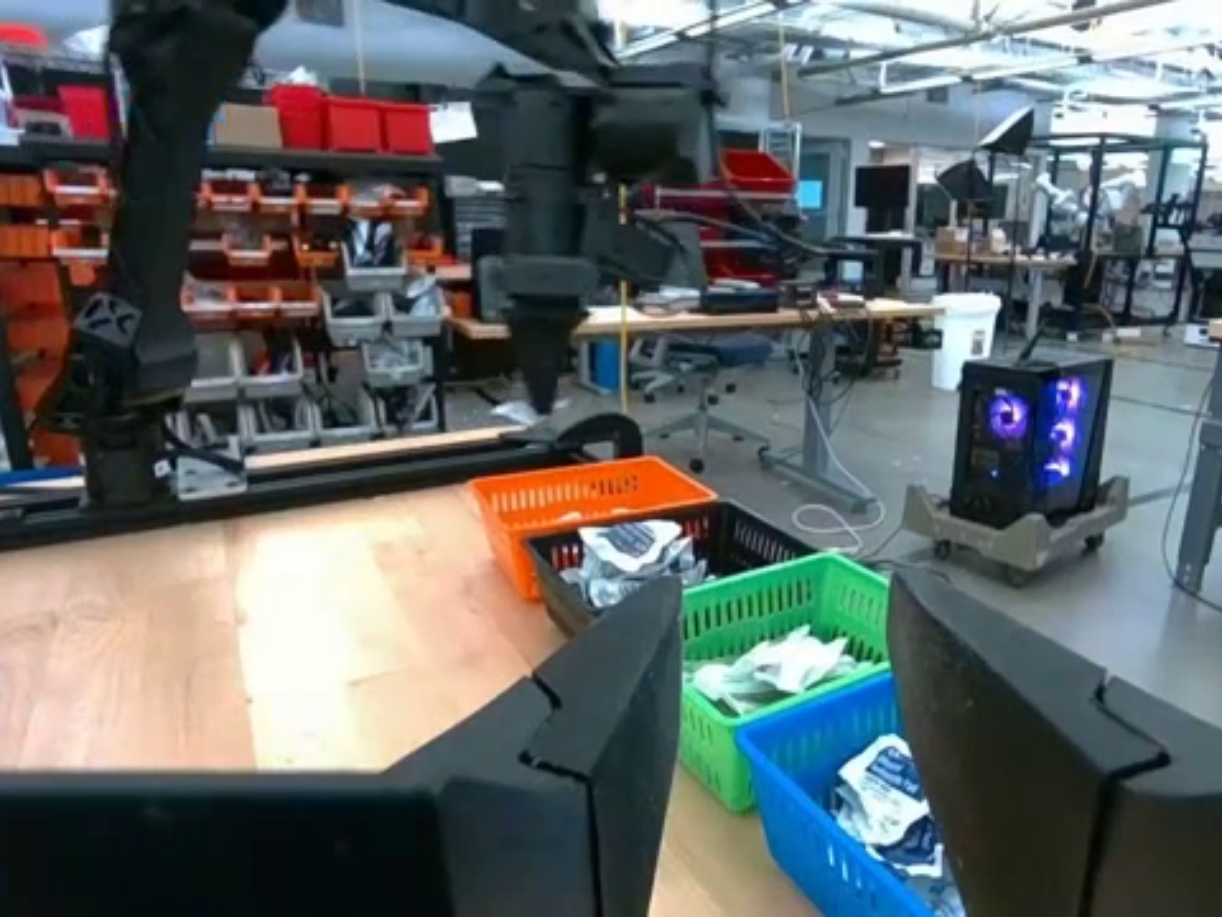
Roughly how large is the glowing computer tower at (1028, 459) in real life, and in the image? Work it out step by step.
Actual size ≈ 42.0 cm
Opposite edges: (1024, 513), (1038, 361)
Size in pixels = sqrt((1038 - 1024)^2 + (513 - 361)^2) = 153 px
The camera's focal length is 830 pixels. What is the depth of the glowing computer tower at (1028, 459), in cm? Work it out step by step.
Depth = focal length * actual size / size in pixels = 830 * 42.0 / 153 = 227.8 cm
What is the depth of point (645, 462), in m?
0.653
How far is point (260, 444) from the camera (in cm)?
203.8
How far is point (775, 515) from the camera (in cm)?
270.2
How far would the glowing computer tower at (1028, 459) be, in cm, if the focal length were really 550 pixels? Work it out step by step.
Depth = focal length * actual size / size in pixels = 550 * 42.0 / 153 = 151.0 cm
